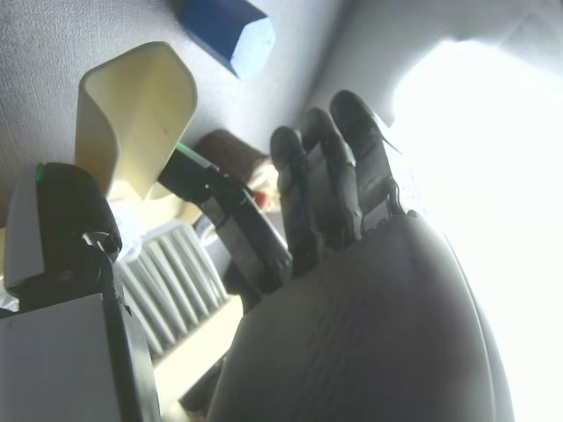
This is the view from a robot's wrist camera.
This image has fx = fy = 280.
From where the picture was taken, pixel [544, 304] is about 11.9 inches away.
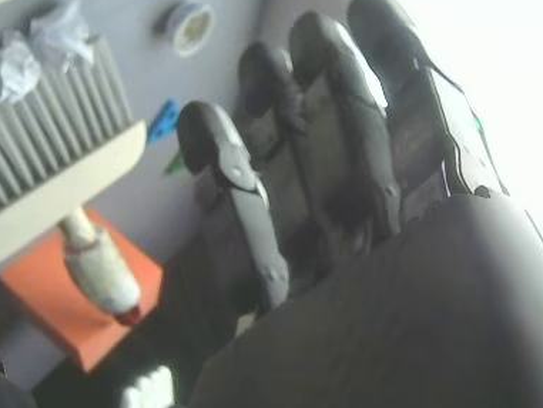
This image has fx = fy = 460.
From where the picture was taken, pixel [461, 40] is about 14.5 inches away.
